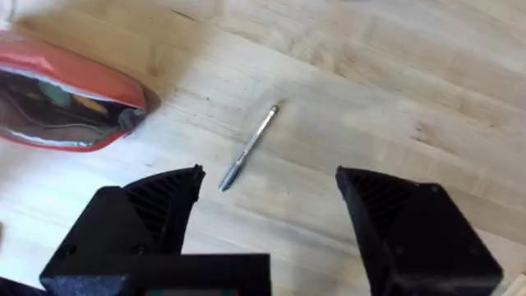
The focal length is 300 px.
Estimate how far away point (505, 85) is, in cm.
41.9
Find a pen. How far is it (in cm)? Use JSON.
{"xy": [249, 148], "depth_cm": 42.5}
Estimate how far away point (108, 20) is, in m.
0.393
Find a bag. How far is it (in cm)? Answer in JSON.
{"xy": [71, 104], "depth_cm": 36.4}
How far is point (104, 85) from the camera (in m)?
0.341
